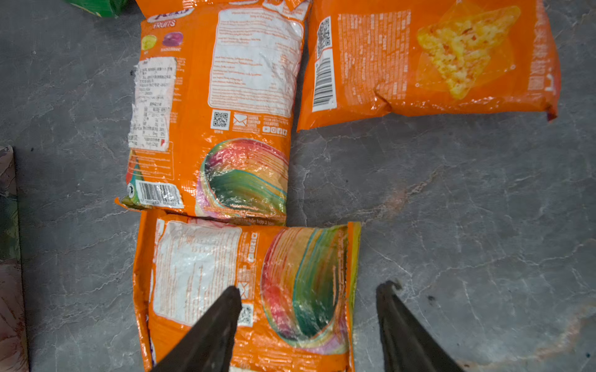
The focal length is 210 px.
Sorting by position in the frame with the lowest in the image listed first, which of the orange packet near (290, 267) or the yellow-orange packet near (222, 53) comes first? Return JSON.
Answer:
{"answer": "the orange packet"}
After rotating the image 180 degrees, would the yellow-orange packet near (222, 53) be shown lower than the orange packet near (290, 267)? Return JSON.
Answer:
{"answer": "yes"}
